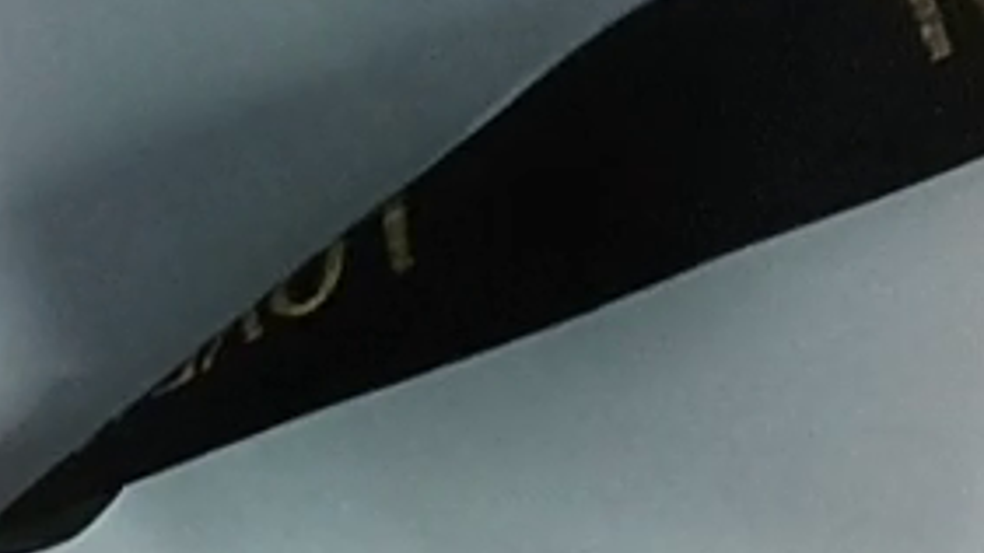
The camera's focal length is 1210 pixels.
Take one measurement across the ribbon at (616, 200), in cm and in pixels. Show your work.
Real size ~ 2.4 cm
Endpoints: (559, 63), (652, 286)
Size in pixels = sqrt((652 - 559)**2 + (286 - 63)**2) = 242 px
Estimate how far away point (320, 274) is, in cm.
12.7
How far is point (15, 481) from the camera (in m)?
0.153
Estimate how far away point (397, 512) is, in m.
0.135
